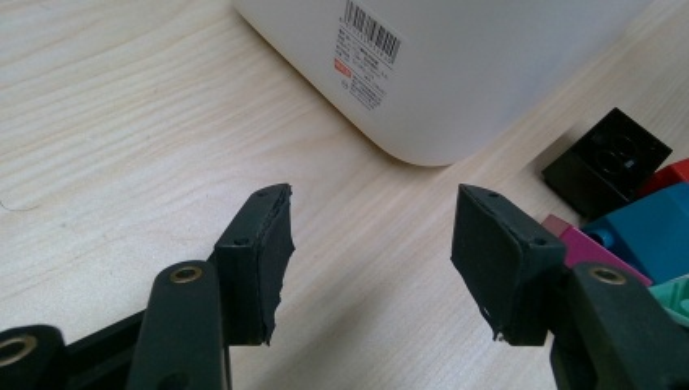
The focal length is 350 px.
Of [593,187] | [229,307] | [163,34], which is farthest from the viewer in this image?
[163,34]

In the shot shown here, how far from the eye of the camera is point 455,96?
0.116m

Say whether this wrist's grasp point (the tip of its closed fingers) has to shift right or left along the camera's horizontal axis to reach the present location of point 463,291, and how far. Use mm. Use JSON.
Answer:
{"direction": "right", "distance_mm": 38}

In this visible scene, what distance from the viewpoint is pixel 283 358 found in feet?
0.393

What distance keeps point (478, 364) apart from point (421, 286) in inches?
1.33

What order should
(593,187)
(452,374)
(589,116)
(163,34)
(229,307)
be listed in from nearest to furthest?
(229,307) < (452,374) < (593,187) < (163,34) < (589,116)

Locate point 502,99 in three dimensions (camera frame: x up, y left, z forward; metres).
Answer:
(0.033, -0.055, 0.123)

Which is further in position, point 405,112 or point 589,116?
point 589,116

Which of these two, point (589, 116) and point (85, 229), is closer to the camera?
point (85, 229)

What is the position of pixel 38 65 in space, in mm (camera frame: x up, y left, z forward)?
(60, 142, 162)

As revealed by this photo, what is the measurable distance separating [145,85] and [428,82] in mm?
133

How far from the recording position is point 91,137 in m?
0.149

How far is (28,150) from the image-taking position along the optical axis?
0.466 feet

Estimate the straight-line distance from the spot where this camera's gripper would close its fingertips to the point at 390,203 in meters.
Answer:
0.043

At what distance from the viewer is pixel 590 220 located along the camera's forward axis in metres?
0.166

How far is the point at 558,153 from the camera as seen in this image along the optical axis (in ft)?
0.608

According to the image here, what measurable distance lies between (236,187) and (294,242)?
0.035m

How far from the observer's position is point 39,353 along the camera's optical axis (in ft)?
0.172

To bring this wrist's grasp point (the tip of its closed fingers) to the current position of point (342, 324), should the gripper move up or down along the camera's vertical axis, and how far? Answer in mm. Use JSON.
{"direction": "down", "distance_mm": 39}

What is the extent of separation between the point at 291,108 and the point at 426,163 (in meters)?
0.070

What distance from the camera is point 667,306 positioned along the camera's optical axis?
5.62 inches

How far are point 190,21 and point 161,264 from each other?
13.5 centimetres

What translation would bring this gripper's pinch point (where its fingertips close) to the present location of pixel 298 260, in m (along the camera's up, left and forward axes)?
(-0.018, 0.027, 0.023)

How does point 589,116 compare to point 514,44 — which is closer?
point 514,44

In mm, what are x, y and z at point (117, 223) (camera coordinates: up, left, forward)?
(-11, 86, 134)

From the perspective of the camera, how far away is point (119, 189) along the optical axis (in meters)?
0.140

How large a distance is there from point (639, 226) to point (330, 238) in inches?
5.00
